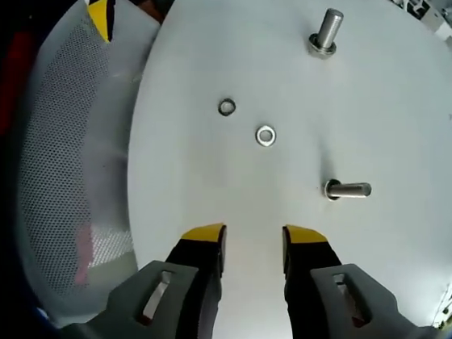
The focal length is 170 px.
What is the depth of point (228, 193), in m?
0.146
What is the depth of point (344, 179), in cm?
14.3
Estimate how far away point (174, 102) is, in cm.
16.8
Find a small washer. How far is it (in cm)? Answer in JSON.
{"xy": [266, 136], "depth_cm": 15.5}
